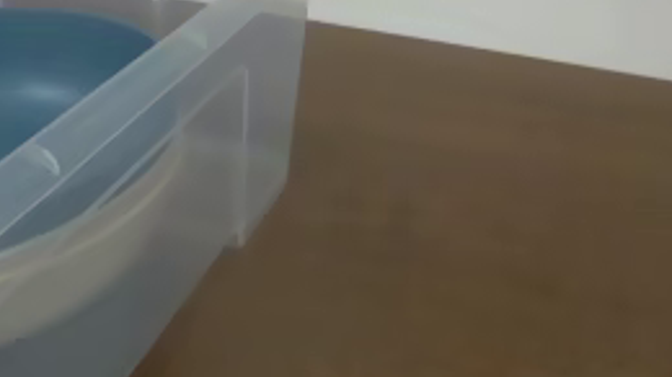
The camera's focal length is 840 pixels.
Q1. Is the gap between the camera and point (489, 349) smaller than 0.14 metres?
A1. no

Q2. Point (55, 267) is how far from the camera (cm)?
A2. around 25.0 centimetres

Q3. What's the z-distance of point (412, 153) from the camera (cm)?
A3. around 48.5 centimetres

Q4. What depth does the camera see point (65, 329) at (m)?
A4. around 0.278 metres

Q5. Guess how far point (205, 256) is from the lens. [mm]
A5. around 383 millimetres

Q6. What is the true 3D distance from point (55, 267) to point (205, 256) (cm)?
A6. around 13.5 centimetres

